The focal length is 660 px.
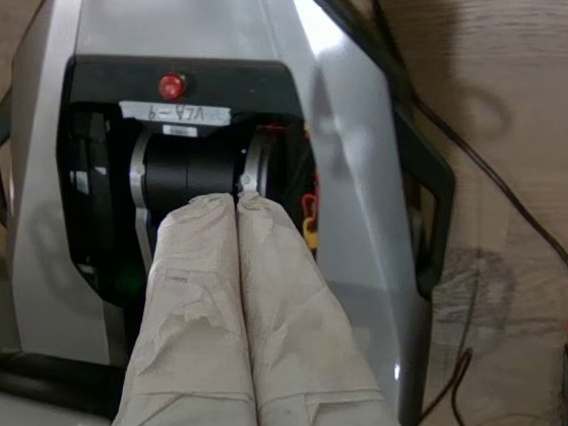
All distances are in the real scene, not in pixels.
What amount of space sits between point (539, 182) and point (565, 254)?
0.345ft

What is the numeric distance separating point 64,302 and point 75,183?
0.17m

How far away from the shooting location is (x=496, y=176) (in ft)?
2.96

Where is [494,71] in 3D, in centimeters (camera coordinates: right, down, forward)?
(24.9, -16.9, 85.8)

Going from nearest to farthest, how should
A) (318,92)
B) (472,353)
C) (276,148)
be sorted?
(318,92), (276,148), (472,353)

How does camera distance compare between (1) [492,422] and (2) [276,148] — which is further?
(1) [492,422]

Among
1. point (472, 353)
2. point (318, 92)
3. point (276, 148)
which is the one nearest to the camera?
point (318, 92)

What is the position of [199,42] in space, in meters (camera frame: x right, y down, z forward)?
(-0.087, -0.172, 0.670)

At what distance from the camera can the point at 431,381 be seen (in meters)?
1.02

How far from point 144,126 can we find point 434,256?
1.238 feet

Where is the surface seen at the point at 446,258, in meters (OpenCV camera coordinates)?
(0.221, 0.066, 0.959)

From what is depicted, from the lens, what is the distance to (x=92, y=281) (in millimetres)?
833

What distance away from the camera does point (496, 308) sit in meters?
0.97

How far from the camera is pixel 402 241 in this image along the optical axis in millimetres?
719

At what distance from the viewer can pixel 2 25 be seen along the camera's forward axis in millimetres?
1009

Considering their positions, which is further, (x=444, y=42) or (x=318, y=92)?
(x=444, y=42)

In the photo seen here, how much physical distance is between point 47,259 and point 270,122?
340 millimetres

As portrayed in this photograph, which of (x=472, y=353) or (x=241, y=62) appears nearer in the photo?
(x=241, y=62)

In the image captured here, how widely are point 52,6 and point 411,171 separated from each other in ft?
1.38

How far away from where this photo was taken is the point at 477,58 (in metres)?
0.86

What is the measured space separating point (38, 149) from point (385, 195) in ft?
1.35

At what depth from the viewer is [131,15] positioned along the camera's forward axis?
0.68 meters

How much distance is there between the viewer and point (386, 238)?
712mm
